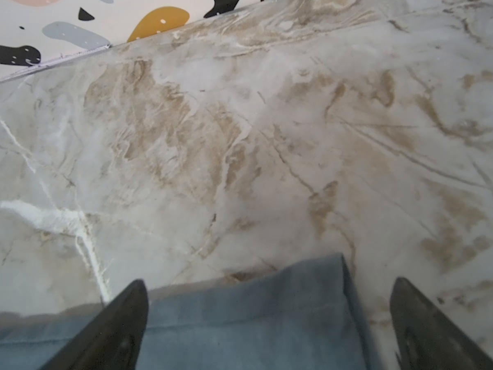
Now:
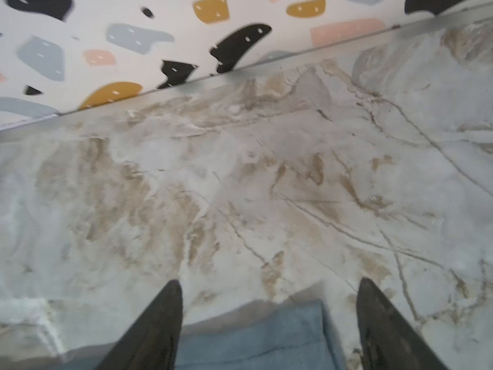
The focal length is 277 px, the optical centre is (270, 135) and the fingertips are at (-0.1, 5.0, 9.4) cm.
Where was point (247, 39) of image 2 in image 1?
out of view
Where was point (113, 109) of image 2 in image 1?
[159, 35]
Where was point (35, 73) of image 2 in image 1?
out of view
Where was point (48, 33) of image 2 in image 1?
out of view
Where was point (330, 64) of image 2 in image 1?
out of view
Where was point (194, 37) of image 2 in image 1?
out of view
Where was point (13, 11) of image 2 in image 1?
out of view
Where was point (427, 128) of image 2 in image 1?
out of view
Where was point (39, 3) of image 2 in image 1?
out of view
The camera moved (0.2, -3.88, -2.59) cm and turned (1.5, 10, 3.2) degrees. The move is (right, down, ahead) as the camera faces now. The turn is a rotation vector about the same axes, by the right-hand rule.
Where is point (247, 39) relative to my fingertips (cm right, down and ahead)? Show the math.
In image 1: out of view, so can't triangulate
Depth: about 19.6 cm
Right of the camera: about -1.6 cm
Down from the camera: about -6.3 cm
Offset = (right, down, depth) - fingertips = (-1.6, -6.3, 19.6) - (-0.1, 5.0, 9.4) = (-1.5, -11.3, 10.2) cm
Between the fingers? no
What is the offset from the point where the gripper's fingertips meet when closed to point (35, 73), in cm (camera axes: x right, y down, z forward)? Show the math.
In image 1: out of view, so can't triangulate
Depth: about 19.2 cm
Right of the camera: about -16.2 cm
Down from the camera: about -4.0 cm
Offset = (right, down, depth) - fingertips = (-16.2, -4.0, 19.2) - (-0.1, 5.0, 9.4) = (-16.1, -9.0, 9.8) cm
Between the fingers? no
